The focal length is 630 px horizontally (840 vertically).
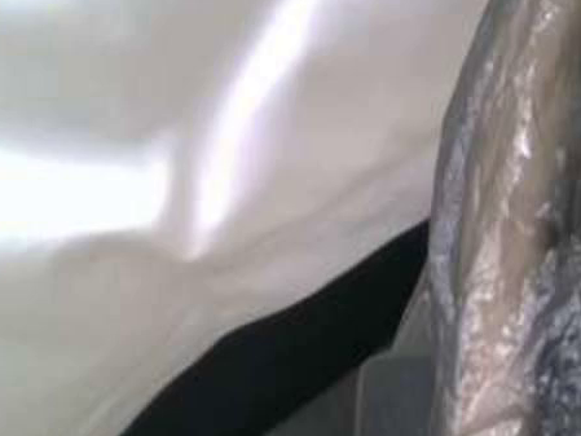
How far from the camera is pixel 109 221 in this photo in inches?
8.30

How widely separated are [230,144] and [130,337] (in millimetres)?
67

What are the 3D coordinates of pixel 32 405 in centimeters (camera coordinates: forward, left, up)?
(23.3, 8.9, -5.0)

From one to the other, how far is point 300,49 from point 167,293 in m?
0.08

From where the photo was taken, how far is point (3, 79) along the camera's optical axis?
18.5cm

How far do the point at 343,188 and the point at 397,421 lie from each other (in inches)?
6.02

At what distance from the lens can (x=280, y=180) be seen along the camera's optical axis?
241 millimetres

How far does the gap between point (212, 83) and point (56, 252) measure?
62mm

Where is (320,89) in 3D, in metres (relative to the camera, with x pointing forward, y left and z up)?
(0.233, -0.012, 0.034)

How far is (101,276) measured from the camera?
0.717 ft

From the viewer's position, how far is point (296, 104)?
9.08 inches

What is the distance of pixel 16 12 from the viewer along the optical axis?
182mm

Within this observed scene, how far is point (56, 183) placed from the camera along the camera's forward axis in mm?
200

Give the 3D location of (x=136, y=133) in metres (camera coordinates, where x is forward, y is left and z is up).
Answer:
(0.207, 0.046, 0.019)

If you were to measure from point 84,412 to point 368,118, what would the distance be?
5.49 inches

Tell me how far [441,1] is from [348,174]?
6.2 centimetres

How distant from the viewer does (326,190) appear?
261mm

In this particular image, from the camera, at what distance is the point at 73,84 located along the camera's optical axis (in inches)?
7.64
